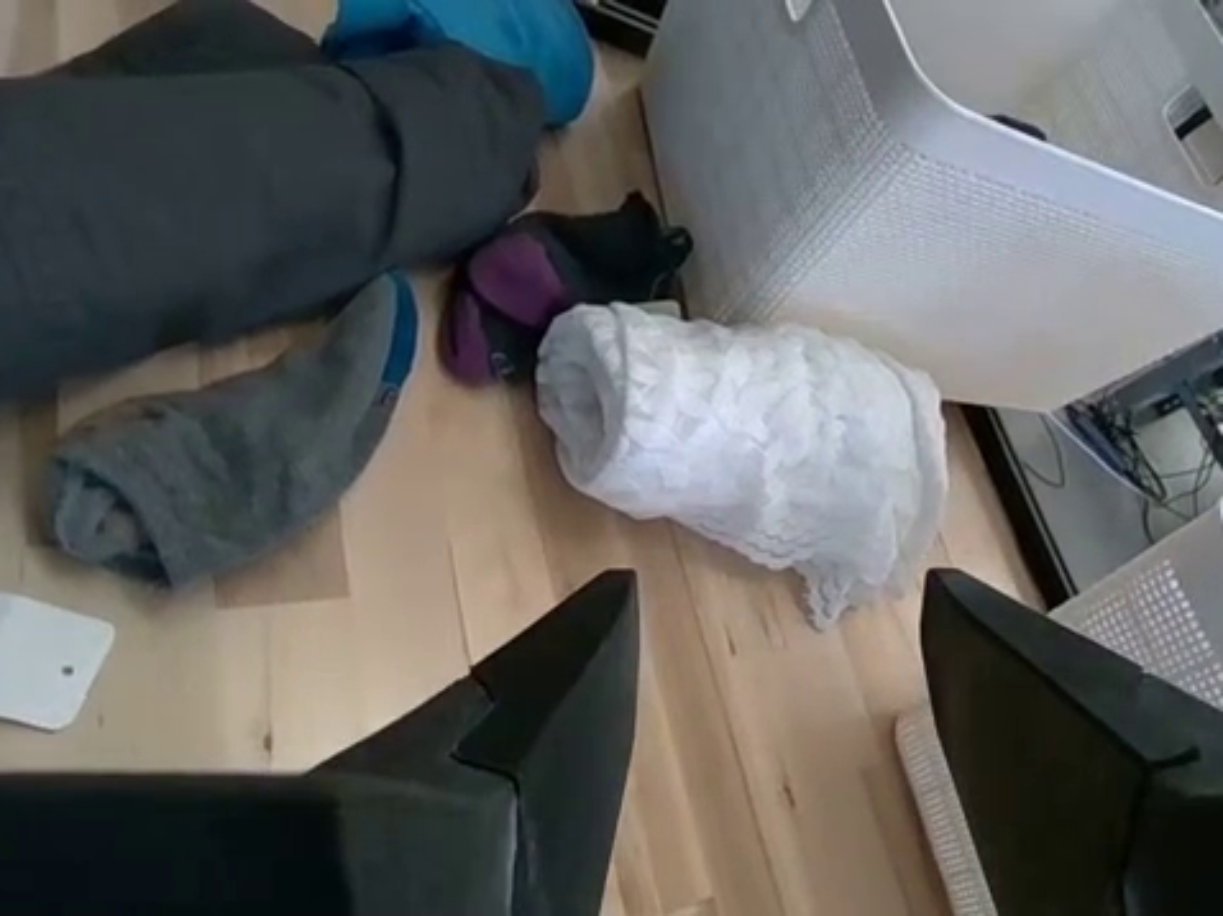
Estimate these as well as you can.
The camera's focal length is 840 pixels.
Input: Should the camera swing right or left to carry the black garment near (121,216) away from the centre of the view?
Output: right
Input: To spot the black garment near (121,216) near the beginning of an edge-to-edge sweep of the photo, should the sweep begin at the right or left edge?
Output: left
